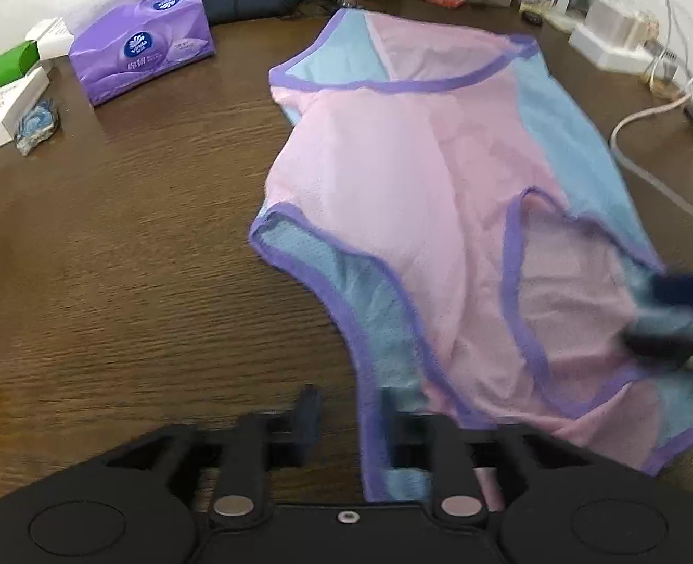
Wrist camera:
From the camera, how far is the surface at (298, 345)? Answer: about 179 mm
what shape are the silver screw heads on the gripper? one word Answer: round
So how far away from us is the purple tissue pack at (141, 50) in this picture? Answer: about 265 mm
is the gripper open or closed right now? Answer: it looks open
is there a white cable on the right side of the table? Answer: yes, there is
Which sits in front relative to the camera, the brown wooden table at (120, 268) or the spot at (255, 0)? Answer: the brown wooden table
